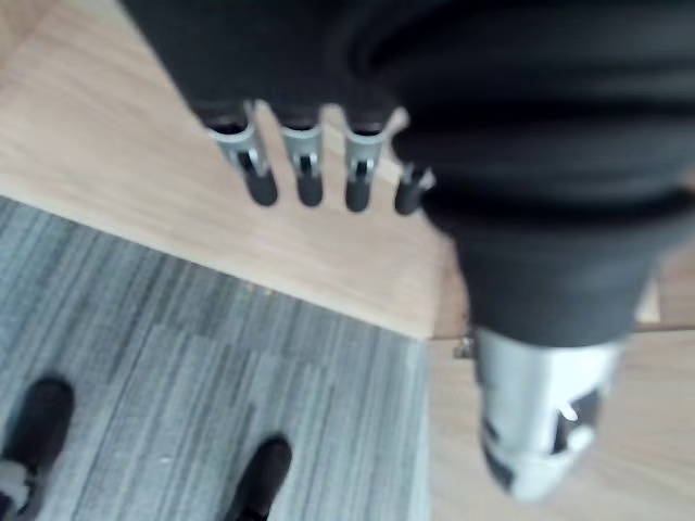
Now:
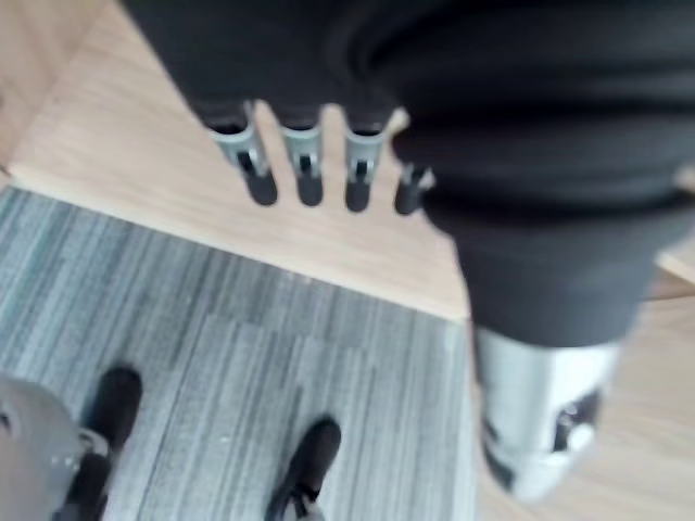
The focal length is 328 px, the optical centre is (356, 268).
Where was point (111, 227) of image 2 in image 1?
[52, 225]
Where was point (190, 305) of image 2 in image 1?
[136, 314]
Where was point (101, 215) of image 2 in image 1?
[42, 212]
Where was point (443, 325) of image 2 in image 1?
[406, 343]
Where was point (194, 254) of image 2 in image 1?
[144, 259]
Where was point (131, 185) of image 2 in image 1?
[77, 182]
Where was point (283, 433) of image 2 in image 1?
[231, 454]
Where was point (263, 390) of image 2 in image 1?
[211, 407]
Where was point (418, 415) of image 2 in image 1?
[376, 435]
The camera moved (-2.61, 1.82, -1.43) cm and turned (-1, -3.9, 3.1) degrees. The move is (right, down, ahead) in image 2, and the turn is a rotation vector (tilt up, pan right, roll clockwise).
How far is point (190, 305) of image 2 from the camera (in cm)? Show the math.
In image 1: (136, 314)
Lens distortion: small
Corrected for the turn = (136, 314) rotated by (1, 3.9, -3.1) degrees = (170, 317)
Shift in x = 170 − 190 = -20 px
Pixels from centre = 170 − 356 = -186 px
Depth = (focal length × move right − pixels from centre × move ahead) / shift = (328 × (-2.61) − (-186) × (-1.43)) / (-20) = (-856.08 − 265.98) / (-20) = -1122.06 / (-20) = 56.1 cm
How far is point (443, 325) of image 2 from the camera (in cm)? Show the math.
In image 1: (406, 343)
Lens distortion: small
Corrected for the turn = (406, 343) rotated by (1, 3.9, -3.1) degrees = (433, 335)
Shift in x = 433 − 443 = -10 px
Pixels from centre = 433 − 356 = 77 px
Depth = (focal length × move right − pixels from centre × move ahead) / shift = (328 × (-2.61) − 77 × (-1.43)) / (-10) = (-856.08 − (-110.11)) / (-10) = -745.97 / (-10) = 74.6 cm
